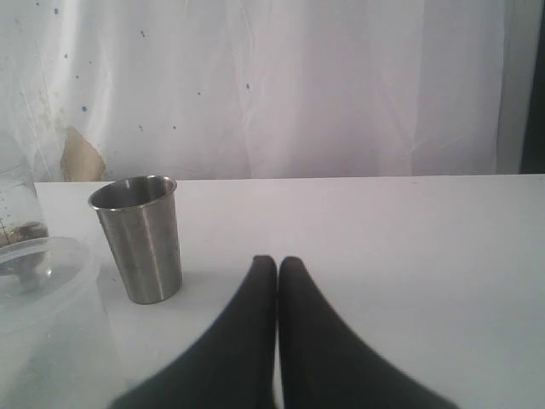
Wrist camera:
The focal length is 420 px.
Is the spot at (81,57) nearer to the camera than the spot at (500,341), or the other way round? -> The spot at (500,341)
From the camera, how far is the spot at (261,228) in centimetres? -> 57.9 cm
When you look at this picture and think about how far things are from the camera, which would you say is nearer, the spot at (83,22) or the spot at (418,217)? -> The spot at (418,217)
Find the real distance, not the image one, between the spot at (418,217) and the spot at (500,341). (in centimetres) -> 24.0 cm
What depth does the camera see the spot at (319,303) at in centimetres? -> 9.0 cm
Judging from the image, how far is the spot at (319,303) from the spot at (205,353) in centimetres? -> 2.9 cm
